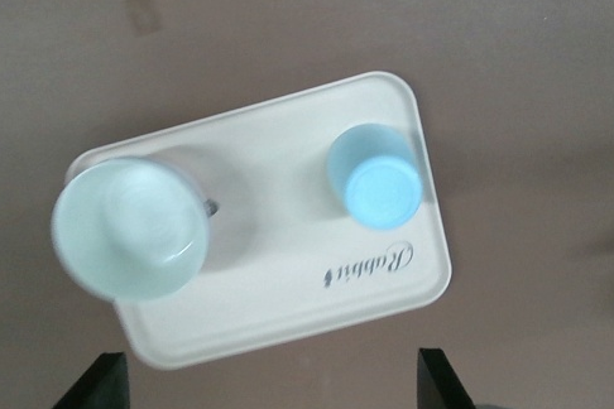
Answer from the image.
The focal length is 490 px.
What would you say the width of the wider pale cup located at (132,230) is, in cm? About 12.1 cm, judging by the image.
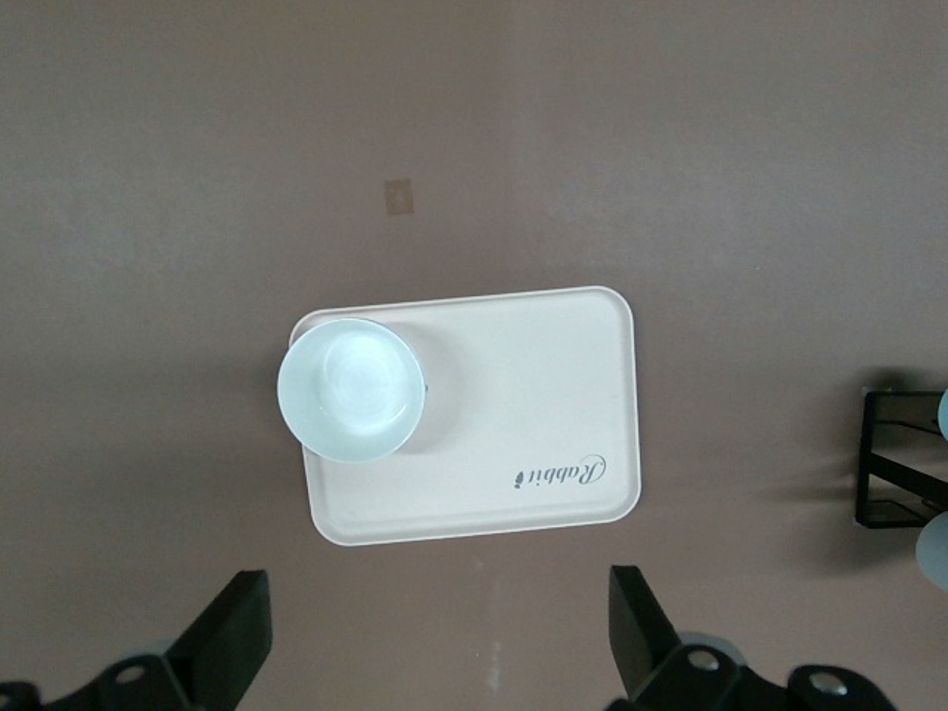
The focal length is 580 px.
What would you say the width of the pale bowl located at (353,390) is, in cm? About 11.9 cm, judging by the image.
